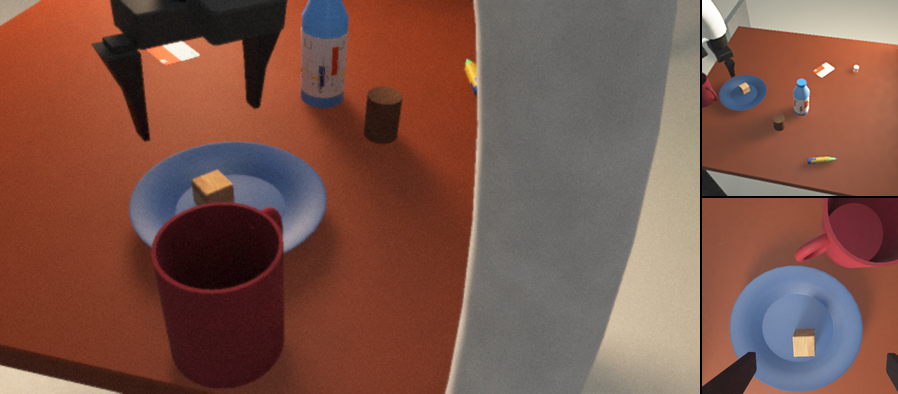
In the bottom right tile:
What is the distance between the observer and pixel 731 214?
234 mm

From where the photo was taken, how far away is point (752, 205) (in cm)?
22.9

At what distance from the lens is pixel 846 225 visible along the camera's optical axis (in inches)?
8.42

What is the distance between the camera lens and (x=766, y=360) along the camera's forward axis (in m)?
0.254

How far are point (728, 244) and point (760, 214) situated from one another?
0.062 metres

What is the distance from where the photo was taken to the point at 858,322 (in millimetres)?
220

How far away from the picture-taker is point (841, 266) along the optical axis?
227 mm

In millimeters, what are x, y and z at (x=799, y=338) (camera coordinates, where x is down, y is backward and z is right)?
(57, -217, 0)

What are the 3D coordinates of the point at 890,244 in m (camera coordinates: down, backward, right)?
(-0.063, -0.180, 0.109)

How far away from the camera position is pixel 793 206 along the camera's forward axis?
0.222m

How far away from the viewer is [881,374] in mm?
247

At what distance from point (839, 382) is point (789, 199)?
0.287 meters

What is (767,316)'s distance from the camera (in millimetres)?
248

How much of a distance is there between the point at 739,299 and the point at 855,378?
0.216 meters

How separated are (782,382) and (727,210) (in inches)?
10.22

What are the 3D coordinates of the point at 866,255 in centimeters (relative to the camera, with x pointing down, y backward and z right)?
(-5.7, -21.7, 9.5)
